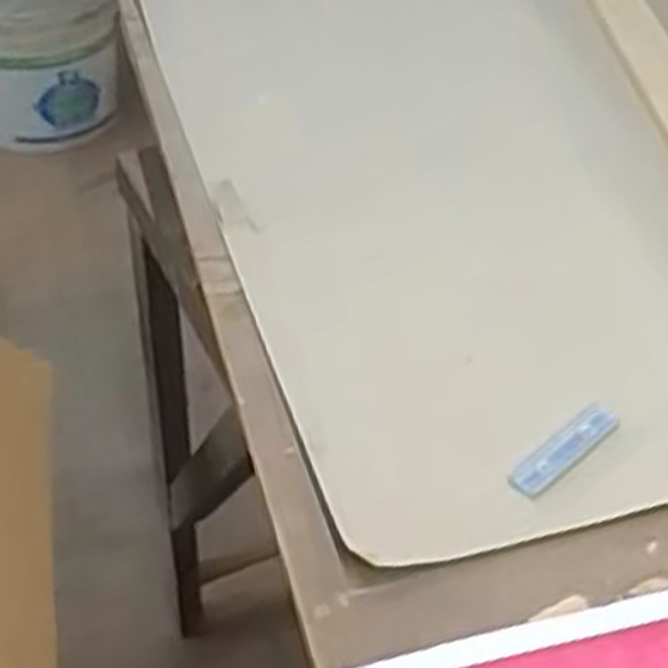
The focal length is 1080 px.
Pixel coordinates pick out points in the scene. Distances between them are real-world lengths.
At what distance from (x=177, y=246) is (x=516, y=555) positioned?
15.05 inches

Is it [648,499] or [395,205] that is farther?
[395,205]

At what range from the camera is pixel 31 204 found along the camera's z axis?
1.699 m

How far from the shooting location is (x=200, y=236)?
28.04 inches

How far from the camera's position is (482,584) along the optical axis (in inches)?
20.65

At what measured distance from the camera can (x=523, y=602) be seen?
20.35 inches

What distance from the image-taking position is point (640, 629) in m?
0.501

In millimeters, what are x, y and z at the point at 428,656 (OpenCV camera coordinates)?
(42, 141, 491)

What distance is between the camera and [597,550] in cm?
54.4

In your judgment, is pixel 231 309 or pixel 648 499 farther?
pixel 231 309

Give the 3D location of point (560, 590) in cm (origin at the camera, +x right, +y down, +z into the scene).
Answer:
(10.8, 12.2, 52.6)

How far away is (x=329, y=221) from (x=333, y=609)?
10.96 inches

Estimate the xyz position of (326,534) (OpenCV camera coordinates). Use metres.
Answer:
(-0.003, 0.099, 0.551)

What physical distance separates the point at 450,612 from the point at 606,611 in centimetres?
7.2

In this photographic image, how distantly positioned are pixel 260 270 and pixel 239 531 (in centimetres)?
60.3

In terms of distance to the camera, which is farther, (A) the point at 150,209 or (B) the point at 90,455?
(B) the point at 90,455

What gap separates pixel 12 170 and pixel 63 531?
0.633 meters

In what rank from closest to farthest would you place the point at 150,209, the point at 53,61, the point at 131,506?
1. the point at 150,209
2. the point at 131,506
3. the point at 53,61

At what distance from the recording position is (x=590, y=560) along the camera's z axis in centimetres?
54.0

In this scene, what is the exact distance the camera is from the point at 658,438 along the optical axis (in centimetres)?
59.3

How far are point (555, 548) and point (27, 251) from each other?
1306 mm

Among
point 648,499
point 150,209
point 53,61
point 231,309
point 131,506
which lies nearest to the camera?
point 648,499

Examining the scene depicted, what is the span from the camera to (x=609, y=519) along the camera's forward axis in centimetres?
55.6
